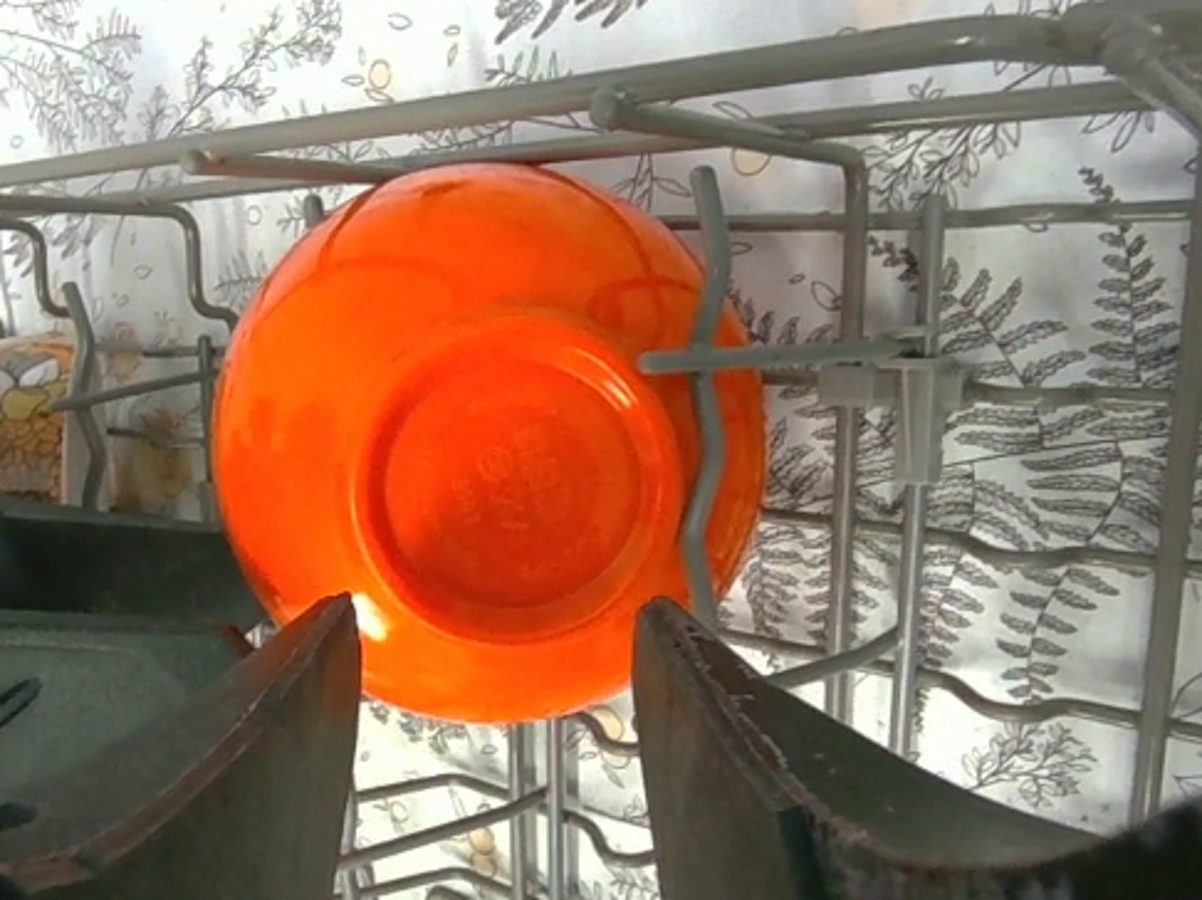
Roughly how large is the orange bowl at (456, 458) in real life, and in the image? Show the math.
Real span ~ 9.6 cm
Edges: (447, 717), (462, 166)
Span in the image = sqrt((462 - 447)**2 + (717 - 166)**2) = 551 px
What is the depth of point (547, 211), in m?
0.177
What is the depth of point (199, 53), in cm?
31.8
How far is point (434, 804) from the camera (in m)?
0.311
